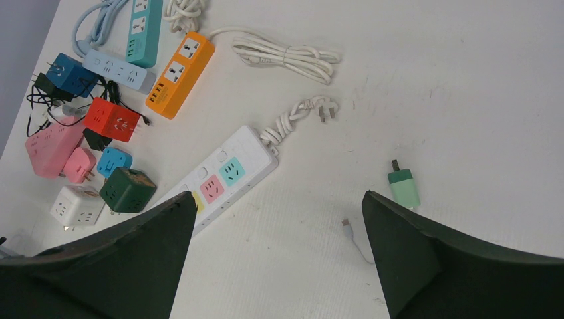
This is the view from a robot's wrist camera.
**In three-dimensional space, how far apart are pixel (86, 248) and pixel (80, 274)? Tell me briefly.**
About 0.014 meters apart.

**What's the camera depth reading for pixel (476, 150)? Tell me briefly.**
About 0.350 meters.

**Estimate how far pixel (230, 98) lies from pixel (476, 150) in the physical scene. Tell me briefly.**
Approximately 0.367 meters.

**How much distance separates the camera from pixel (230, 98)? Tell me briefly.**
About 0.488 meters.

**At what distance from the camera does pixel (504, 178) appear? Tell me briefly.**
0.335 meters from the camera.

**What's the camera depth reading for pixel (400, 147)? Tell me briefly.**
It's 0.381 meters away.

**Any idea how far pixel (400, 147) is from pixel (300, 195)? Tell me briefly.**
Somewhere around 0.151 meters.

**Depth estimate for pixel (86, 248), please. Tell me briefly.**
Depth: 0.076 meters.

